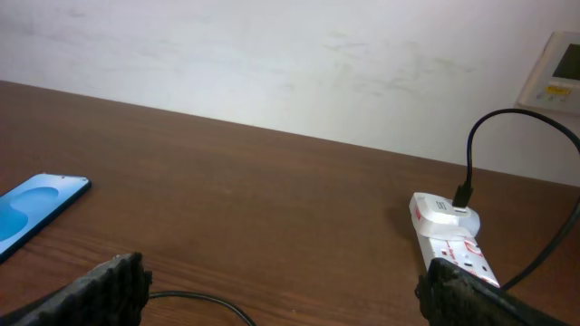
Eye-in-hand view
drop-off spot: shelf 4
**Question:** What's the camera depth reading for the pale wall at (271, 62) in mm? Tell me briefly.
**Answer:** Approximately 573 millimetres.

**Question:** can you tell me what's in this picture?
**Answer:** a brown wooden surface against a pale wall, with a white power strip and black cable on the right, a blue object on the left, and dark gripper fingers at the bottom.

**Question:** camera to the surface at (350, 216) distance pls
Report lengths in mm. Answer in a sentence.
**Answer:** It's roughly 407 millimetres from the lens.

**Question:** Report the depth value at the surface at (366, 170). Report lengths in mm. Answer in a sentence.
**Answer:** It's roughly 532 millimetres from the lens.

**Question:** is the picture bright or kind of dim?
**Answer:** it's a bit dim, with soft, fairly even light.

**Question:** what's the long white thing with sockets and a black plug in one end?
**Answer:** a power strip

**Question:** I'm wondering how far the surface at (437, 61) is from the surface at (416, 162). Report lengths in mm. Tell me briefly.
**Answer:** Around 194 millimetres.

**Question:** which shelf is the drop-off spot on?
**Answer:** the drop-off spot is shelf 4.

